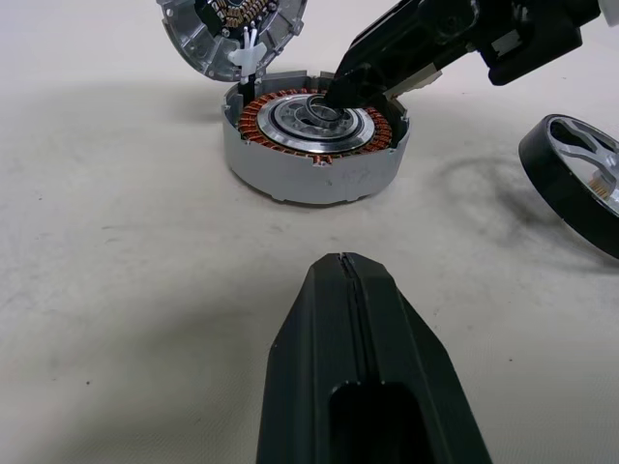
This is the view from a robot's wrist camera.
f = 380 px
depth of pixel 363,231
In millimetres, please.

169 millimetres.

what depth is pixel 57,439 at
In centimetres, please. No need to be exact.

10 centimetres.

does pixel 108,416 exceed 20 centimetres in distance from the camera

No.

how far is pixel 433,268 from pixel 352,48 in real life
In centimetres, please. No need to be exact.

10 centimetres.

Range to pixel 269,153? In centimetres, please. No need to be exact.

16 centimetres.

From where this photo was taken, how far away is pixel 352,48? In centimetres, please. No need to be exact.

16 centimetres.

